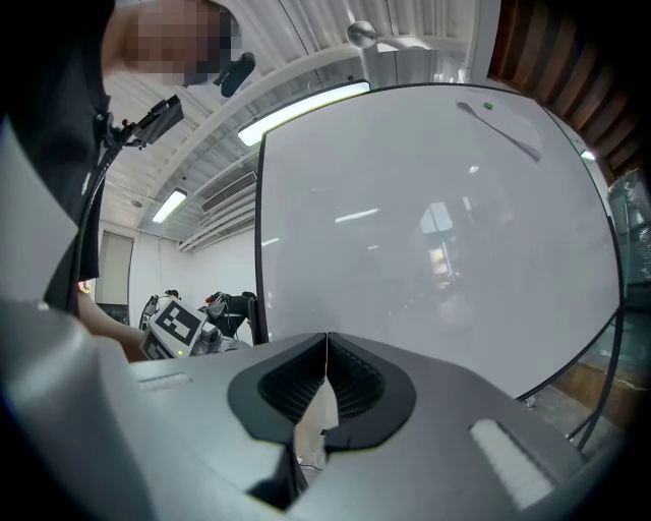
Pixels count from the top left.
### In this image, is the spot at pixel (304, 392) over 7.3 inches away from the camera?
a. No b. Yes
a

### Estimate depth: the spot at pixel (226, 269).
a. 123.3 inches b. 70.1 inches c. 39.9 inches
a

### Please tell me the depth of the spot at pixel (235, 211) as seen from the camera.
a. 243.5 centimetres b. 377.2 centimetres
a

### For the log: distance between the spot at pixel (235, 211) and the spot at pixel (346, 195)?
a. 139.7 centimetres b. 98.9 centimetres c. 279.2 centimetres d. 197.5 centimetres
c

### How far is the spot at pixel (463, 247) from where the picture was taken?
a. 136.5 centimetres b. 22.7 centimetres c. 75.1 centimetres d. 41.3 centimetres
b

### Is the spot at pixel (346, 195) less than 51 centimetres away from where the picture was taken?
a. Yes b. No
a

